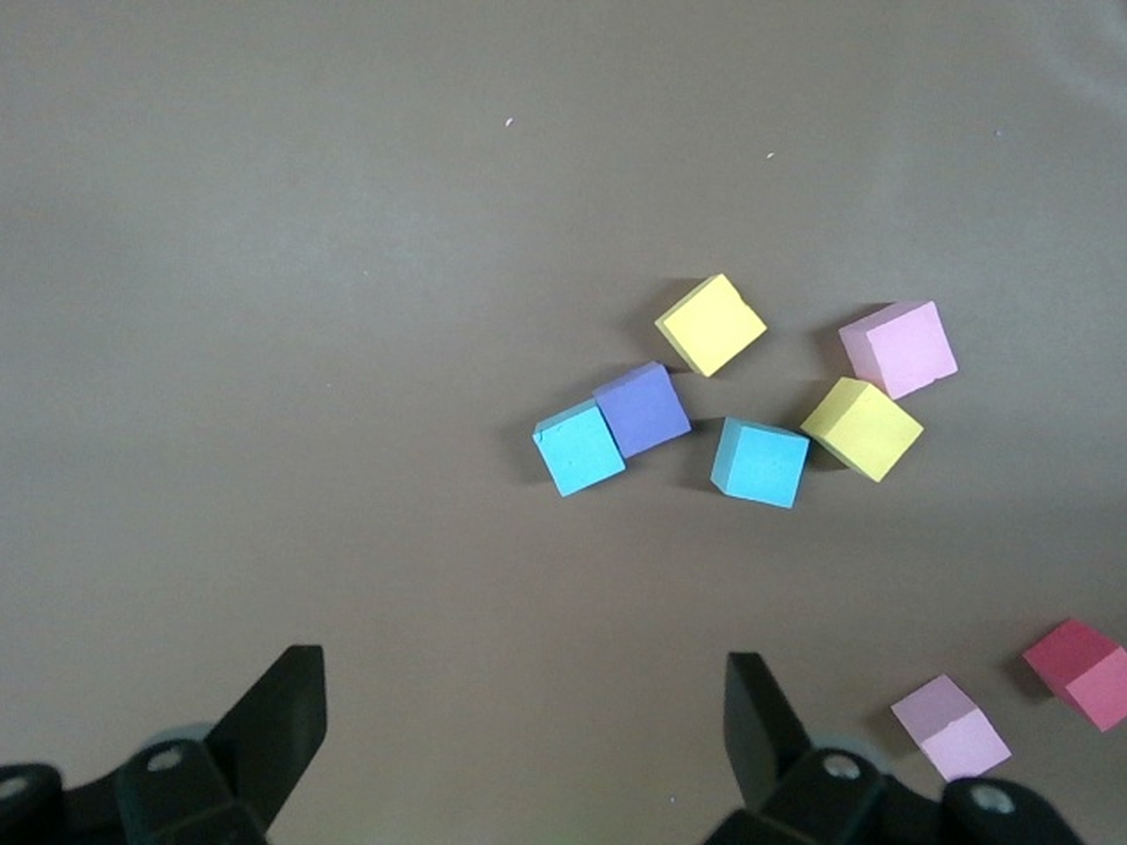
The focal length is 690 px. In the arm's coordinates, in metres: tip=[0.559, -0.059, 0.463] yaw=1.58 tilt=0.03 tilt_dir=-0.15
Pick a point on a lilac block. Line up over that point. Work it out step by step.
Lilac block: pixel (640, 404)
Going straight down, the gripper lands at: (559, 445)
Offset right in the picture ≈ 0.067 m
Offset up in the picture ≈ 0.033 m
Picture right, in the arm's axes = (cos(yaw), sin(yaw)) = (cos(1.58), sin(1.58)) = (-0.009, 1.000)
Picture up, in the arm's axes = (-sin(yaw), cos(yaw)) = (-1.000, -0.009)
Move = offset right × picture right + offset up × picture up = 0.067 × (-0.009, 1.000) + 0.033 × (-1.000, -0.009) = (-0.034, 0.067) m
New position = tip + move = (0.559, -0.059) + (-0.034, 0.067) = (0.525, 0.008) m
Distance to move = √((-0.034)² + 0.067²) = 0.075 m
Lined up already (within 0.02 m)? 0.075 ≥ 0.02, so no
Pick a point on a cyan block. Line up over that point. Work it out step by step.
Cyan block: pixel (576, 448)
Going straight down, the gripper lands at: (559, 445)
Offset right in the picture ≈ 0.014 m
Offset up in the picture ≈ -0.002 m
Picture right, in the arm's axes = (cos(yaw), sin(yaw)) = (cos(1.58), sin(1.58)) = (-0.009, 1.000)
Picture up, in the arm's axes = (-sin(yaw), cos(yaw)) = (-1.000, -0.009)
Move = offset right × picture right + offset up × picture up = 0.014 × (-0.009, 1.000) + (-0.002) × (-1.000, -0.009) = (0.002, 0.014) m
New position = tip + move = (0.559, -0.059) + (0.002, 0.014) = (0.561, -0.045) m
Distance to move = √(0.002² + 0.014²) = 0.014 m
Lined up already (within 0.02 m)? 0.014 < 0.02, so yes
